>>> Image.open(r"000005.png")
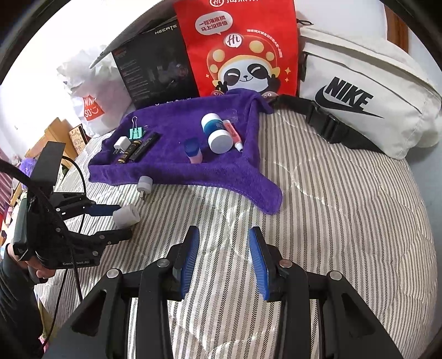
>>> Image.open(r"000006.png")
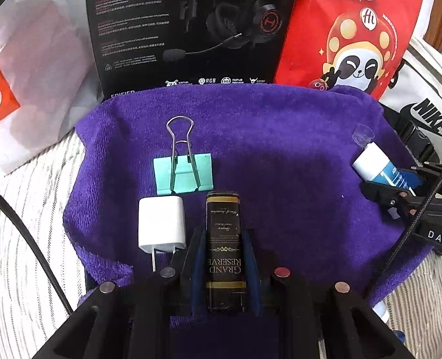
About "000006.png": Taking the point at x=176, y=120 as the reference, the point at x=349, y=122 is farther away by 42 mm.
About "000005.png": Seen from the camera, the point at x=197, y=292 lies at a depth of 152 mm.
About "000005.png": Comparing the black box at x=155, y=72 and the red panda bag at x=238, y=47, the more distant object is the black box.
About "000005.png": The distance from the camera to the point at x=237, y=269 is 162 mm.
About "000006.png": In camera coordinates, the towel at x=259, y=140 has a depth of 181 mm.
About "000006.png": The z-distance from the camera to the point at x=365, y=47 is 167 mm.
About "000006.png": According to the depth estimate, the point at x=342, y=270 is 117 mm from the camera.
